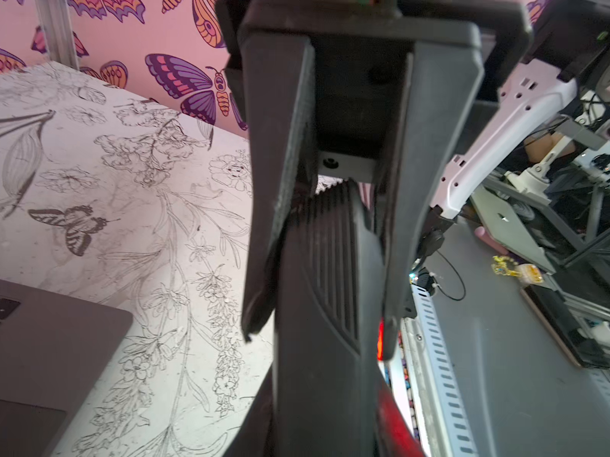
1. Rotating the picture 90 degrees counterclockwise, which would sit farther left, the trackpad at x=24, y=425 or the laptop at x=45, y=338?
the laptop
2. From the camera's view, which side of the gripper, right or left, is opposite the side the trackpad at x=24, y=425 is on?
right
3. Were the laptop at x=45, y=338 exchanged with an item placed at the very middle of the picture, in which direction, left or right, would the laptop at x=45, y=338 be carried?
right
